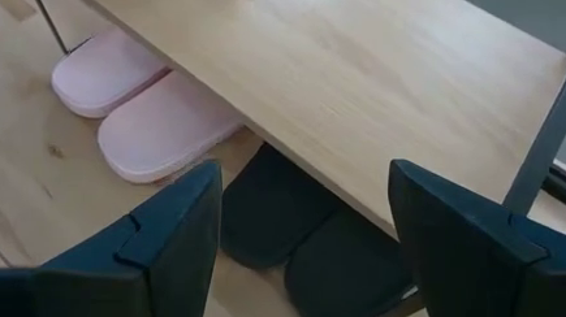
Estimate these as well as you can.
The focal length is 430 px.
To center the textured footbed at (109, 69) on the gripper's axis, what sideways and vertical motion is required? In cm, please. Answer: It's 18 centimetres to the left and 6 centimetres down in the gripper's frame.
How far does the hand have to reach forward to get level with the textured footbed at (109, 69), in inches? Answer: 12 inches ahead.
